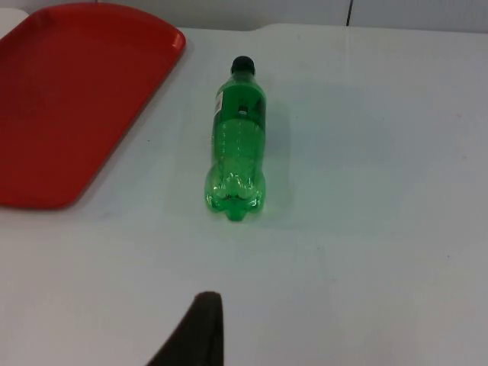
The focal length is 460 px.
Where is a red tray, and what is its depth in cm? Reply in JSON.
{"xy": [84, 65], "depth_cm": 65.6}
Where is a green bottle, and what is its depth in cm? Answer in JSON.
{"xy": [234, 184], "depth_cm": 45.0}
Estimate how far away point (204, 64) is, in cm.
66.3
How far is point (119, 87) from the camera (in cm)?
62.4
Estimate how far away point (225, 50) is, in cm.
68.5
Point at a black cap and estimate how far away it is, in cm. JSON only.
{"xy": [242, 64], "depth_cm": 59.5}
